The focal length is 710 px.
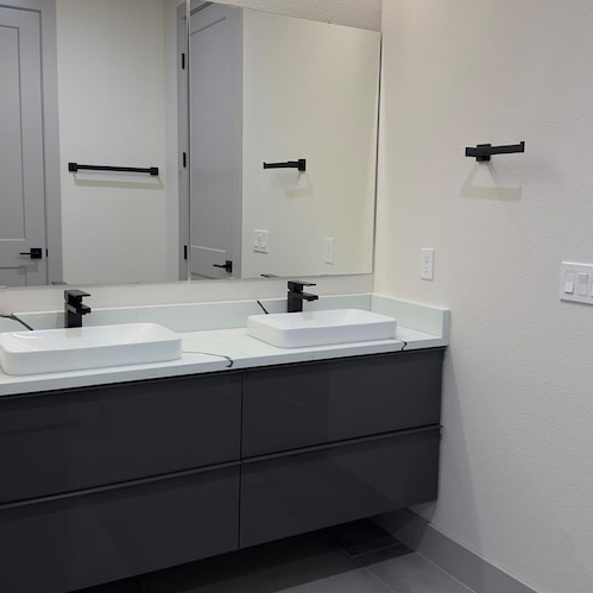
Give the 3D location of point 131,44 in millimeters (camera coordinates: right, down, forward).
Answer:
(-534, -816, 2306)

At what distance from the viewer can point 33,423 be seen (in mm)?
1821

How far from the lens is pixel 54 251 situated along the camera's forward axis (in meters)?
2.25

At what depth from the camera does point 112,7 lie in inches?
88.7

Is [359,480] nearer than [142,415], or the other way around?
[142,415]

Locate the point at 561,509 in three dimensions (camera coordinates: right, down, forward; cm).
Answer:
(78, 62, 206)

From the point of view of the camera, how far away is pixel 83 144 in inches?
89.7

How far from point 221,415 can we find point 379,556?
97 cm

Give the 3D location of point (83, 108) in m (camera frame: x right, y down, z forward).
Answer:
(-0.67, -0.59, 2.26)

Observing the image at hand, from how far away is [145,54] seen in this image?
2.34 m

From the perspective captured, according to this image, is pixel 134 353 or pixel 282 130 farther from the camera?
pixel 282 130

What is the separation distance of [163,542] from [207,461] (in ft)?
0.82

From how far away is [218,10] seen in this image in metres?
2.41

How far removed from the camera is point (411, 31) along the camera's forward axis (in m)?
2.53

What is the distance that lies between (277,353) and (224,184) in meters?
0.71

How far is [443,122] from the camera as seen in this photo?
2.39m

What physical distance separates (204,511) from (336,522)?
0.48 meters

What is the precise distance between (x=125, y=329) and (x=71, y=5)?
101 cm

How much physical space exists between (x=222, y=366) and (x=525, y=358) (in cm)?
92

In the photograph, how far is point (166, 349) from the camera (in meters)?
2.00

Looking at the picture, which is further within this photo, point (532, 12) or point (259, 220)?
point (259, 220)
